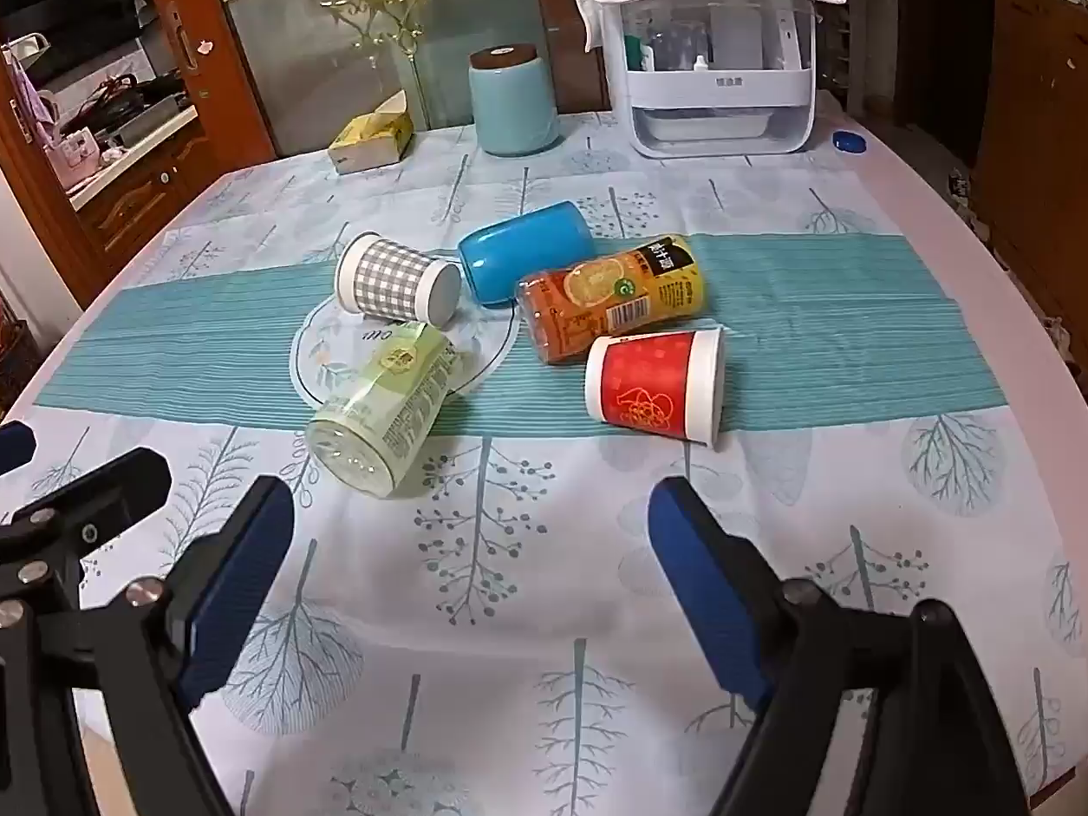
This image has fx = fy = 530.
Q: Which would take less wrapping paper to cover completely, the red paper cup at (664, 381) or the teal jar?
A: The red paper cup.
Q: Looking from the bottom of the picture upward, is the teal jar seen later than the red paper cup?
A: Yes.
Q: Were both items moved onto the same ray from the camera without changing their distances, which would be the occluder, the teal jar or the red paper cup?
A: The red paper cup.
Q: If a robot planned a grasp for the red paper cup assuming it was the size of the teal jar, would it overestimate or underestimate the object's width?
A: Overestimate.
